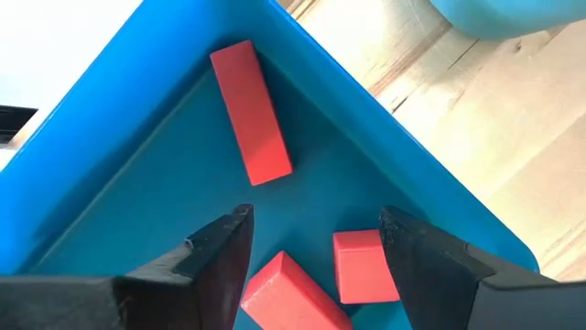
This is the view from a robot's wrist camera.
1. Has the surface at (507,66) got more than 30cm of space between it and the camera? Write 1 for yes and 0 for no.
0
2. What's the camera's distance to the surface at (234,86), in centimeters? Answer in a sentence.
The camera is 15.8cm from the surface at (234,86).
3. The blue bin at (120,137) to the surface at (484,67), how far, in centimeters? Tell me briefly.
Around 20.8cm.
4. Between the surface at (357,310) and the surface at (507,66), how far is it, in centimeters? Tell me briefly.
Looks like 16.7cm.
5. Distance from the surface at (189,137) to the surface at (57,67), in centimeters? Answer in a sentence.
I'd say 10.6cm.
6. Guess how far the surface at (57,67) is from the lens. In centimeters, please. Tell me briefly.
Around 19.3cm.
